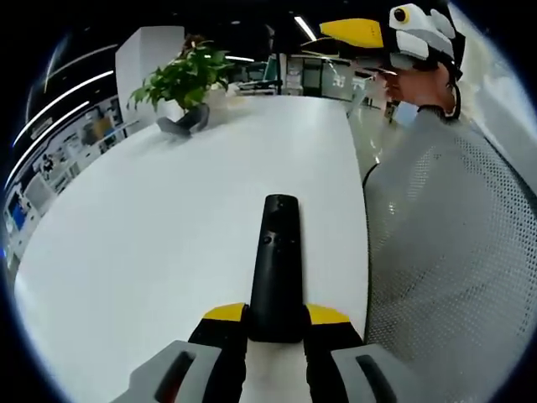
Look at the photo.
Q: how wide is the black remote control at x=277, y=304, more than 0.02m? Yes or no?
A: Yes
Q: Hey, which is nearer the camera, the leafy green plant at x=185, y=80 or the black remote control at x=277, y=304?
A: The black remote control
